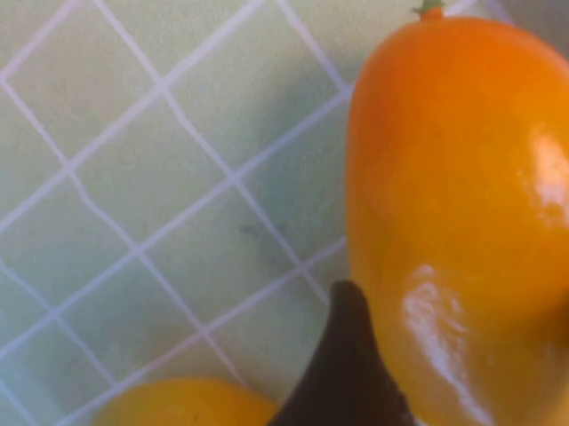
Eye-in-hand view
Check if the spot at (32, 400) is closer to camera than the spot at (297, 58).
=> no
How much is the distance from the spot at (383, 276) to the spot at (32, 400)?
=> 176 mm
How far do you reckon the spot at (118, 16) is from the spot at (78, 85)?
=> 28 mm
